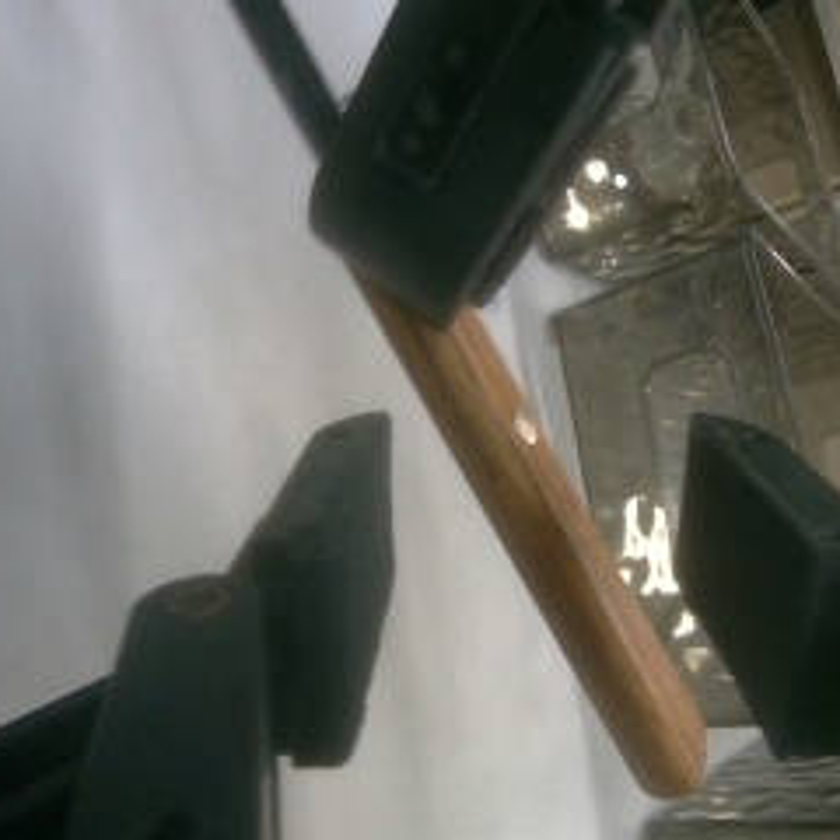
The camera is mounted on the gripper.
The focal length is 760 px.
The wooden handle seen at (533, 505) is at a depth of 4.3 inches.
